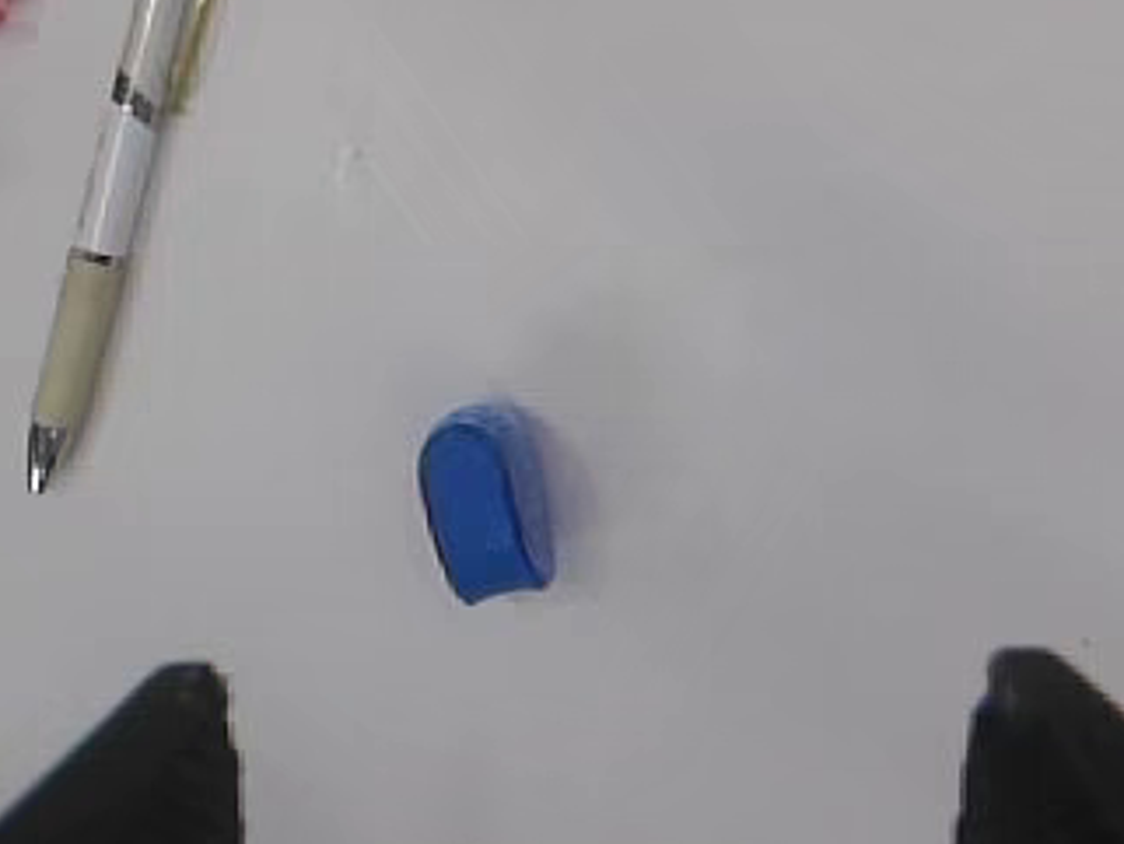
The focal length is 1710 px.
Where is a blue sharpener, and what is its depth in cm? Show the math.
Position in the image: (484, 516)
Endpoints: (466, 406), (501, 592)
Size in the image = √((501 - 466)² + (592 - 406)²) = 189 px
True size ≈ 3.8 cm
Distance = focal length · true size / size in the image = 1710 · 3.8 / 189 = 34.4 cm
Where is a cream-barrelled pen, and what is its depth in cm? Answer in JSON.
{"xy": [152, 89], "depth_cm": 37.7}
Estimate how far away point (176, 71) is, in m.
0.381
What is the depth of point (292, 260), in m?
0.382
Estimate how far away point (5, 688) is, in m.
0.393
